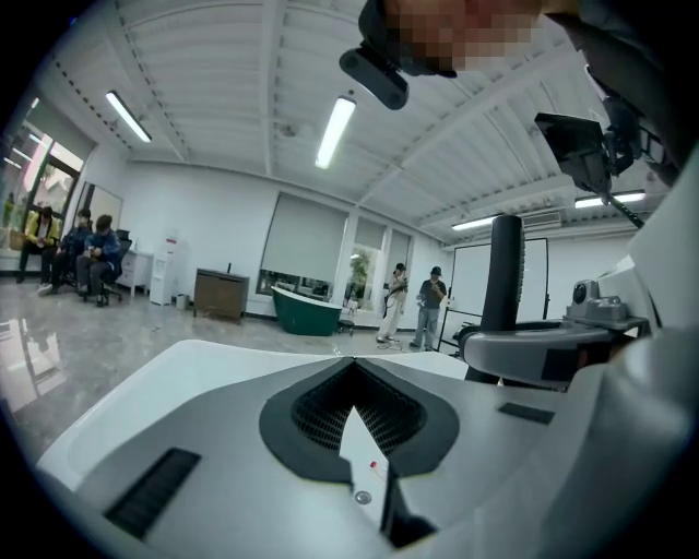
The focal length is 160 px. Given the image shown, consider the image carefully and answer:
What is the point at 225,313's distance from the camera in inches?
82.26

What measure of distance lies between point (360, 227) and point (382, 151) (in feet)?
5.86

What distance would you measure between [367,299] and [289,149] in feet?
10.79

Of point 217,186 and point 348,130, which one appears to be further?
point 217,186

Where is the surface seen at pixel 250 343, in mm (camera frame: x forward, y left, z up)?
(1719, 1214, -797)

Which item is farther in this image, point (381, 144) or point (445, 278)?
point (445, 278)

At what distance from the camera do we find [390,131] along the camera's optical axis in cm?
158.2

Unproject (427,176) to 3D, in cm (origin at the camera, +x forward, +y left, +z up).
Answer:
(225.3, -121.0, 161.6)

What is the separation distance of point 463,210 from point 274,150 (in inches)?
135.71

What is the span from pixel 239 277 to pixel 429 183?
11.140 ft

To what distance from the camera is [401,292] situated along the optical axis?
2.96 meters

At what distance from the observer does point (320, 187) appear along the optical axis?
293.3cm

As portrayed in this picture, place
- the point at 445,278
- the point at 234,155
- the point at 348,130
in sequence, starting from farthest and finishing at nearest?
the point at 445,278, the point at 234,155, the point at 348,130

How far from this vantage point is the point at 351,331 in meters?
2.98

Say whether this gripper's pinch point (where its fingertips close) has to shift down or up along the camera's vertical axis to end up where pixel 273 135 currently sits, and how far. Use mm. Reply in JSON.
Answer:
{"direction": "up", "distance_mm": 2050}

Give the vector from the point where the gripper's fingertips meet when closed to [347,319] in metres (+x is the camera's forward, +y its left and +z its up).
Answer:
(3.368, 0.092, -0.857)

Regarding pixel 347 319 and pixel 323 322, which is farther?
pixel 347 319

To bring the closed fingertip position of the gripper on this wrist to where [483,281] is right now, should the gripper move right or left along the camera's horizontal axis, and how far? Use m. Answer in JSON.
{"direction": "right", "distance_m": 1.516}

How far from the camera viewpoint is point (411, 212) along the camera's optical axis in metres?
3.59

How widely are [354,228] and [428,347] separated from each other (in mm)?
2804

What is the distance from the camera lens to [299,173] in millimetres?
2717

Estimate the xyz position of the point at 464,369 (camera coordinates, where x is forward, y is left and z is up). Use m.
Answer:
(0.750, -0.637, -0.523)

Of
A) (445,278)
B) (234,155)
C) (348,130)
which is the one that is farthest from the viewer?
(445,278)

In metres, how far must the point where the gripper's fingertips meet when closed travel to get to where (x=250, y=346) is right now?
2.06

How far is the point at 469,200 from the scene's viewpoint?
2529 mm

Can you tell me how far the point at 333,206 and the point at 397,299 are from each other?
90.33 inches

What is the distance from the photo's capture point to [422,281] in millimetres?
4222
